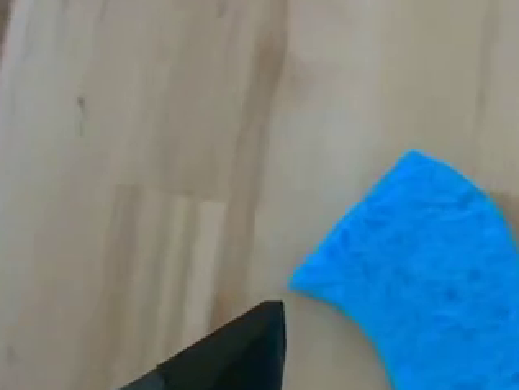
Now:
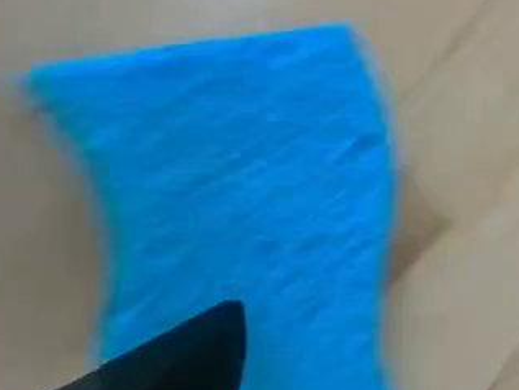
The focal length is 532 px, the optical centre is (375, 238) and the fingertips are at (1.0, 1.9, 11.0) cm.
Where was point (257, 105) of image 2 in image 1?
[394, 225]
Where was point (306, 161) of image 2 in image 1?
[439, 232]
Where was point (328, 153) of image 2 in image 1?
[448, 220]
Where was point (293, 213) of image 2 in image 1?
[450, 265]
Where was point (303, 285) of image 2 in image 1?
[485, 303]
